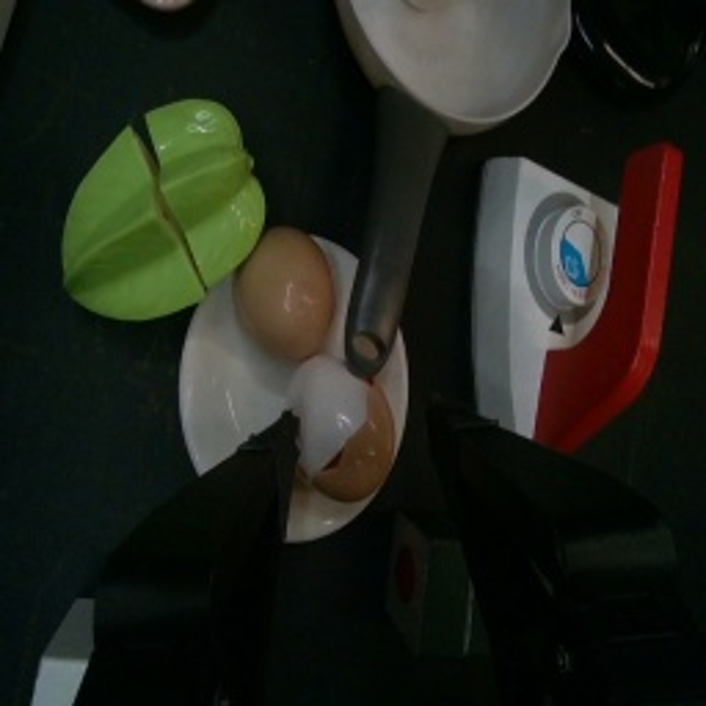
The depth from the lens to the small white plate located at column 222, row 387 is 18.3 centimeters.
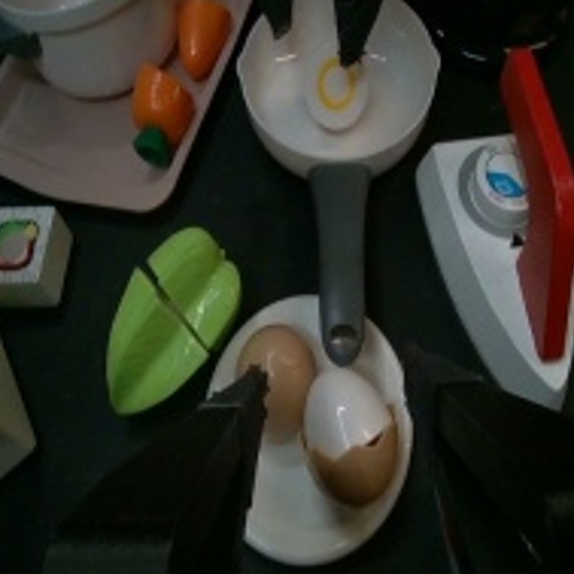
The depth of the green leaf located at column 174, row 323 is 22.6 centimeters.
